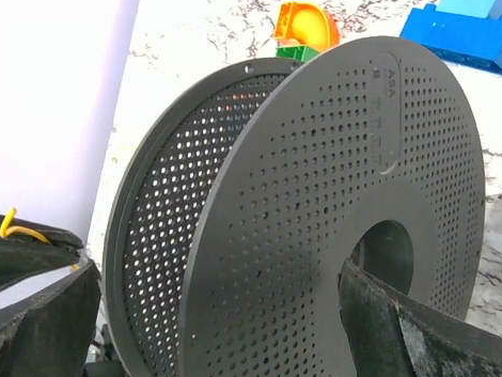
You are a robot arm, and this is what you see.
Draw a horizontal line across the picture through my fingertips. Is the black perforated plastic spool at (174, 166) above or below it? above
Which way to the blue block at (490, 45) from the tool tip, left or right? right
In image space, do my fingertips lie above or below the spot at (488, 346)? above
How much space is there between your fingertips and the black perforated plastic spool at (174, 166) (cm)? roughly 5.6 cm
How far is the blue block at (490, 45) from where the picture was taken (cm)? roughly 21.9 cm
